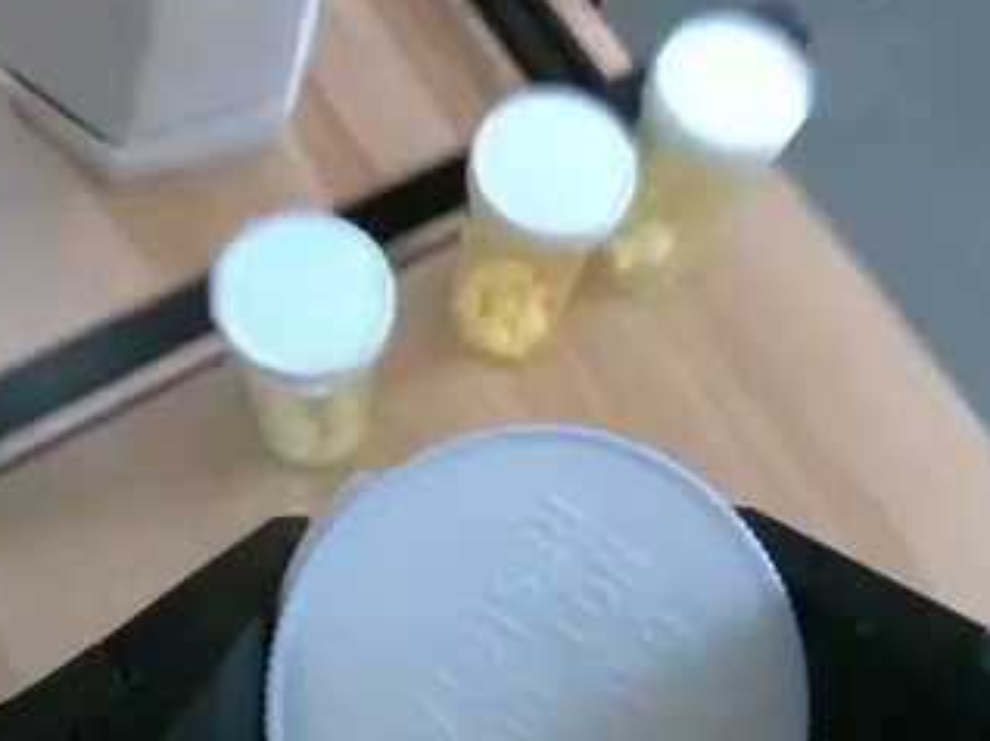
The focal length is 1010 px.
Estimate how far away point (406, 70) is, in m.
0.411
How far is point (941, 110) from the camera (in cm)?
143.9
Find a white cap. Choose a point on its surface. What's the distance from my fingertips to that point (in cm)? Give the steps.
Where the fingertips would meet: at (529, 553), depth ≈ 10.9 cm
White cap: at (543, 680), depth ≈ 8.0 cm
Forward = object depth - fingertip depth = 8.0 - 10.9 = -2.9 cm
Right of the fingertips ≈ -0.2 cm
Down from the fingertips ≈ 0.5 cm
Total distance = √(forward² + right² + down²) = √((-2.9)² + (-0.2)² + 0.5²) = 2.9 cm
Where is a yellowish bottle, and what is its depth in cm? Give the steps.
Location: (549, 147)
Edge pixels: (471, 216), (607, 233)
Size in the image = √((607 - 471)² + (233 - 216)²) = 137 px
True size ≈ 2.2 cm
Depth = focal length · true size / size in the image = 1010 · 2.2 / 137 = 16.2 cm
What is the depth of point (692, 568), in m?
0.082
